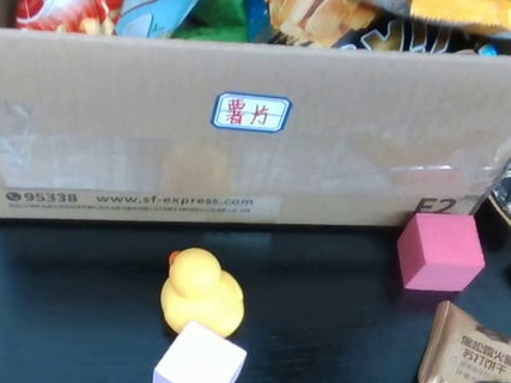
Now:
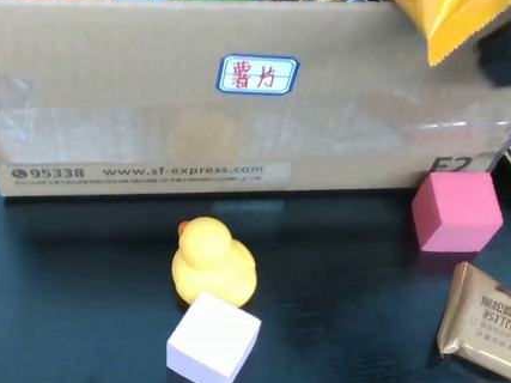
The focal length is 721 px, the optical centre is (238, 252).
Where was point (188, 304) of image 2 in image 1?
[176, 333]
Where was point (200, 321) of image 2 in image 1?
[187, 350]
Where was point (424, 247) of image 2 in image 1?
[408, 284]
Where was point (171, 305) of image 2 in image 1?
[159, 333]
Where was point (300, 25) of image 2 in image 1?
[295, 68]
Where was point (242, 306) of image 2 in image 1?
[228, 337]
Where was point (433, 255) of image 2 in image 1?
[417, 293]
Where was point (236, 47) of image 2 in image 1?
[231, 85]
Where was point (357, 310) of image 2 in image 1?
[340, 344]
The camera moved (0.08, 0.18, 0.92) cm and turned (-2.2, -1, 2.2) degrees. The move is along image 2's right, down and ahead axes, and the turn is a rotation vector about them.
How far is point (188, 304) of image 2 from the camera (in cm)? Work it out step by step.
Same point in image 1: (176, 333)
Lens distortion: small
Corrected for the turn = (176, 333) rotated by (2.2, 1, -2.2) degrees = (191, 307)
Disparity in x = 191 - 188 = 3 px, too small to triangulate
Depth by eye ≈ 42.1 cm
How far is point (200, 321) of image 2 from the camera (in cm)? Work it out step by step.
Same point in image 1: (187, 350)
Lens distortion: small
Corrected for the turn = (187, 350) rotated by (2.2, 1, -2.2) degrees = (203, 323)
Disparity in x = 203 - 200 = 3 px, too small to triangulate
Depth by eye ≈ 38.0 cm
